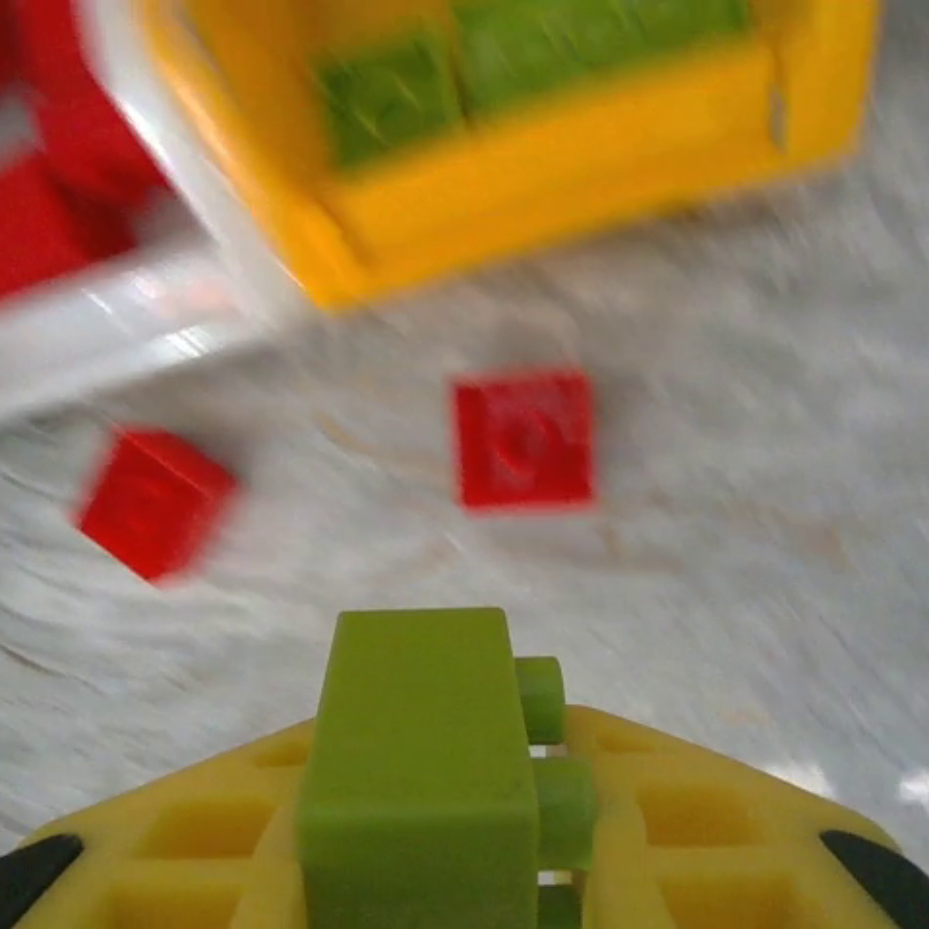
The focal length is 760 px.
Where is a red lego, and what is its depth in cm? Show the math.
Position in the image: (525, 424)
Endpoints: (456, 443), (590, 438)
Size in pixels = sqrt((590 - 456)**2 + (443 - 438)**2) = 134 px
True size ~ 3.1 cm
Depth = focal length * true size / size in pixels = 760 * 3.1 / 134 = 17.6 cm
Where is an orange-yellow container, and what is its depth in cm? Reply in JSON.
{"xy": [753, 107], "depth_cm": 14.4}
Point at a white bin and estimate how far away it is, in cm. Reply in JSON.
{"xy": [198, 295], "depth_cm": 17.5}
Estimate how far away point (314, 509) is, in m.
0.21
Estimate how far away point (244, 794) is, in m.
0.07
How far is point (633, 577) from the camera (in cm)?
19.4
